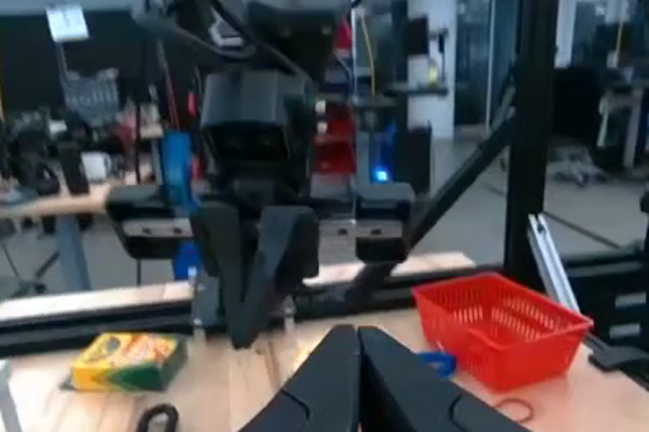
- Looking at a transparency of this image from its reverse side, is the red basket at (528, 346) to the right or left?
- Left.
- For a grab at the centre of this view, which way should the robot correct to get the red basket at (528, 346), right or left?
- Right.
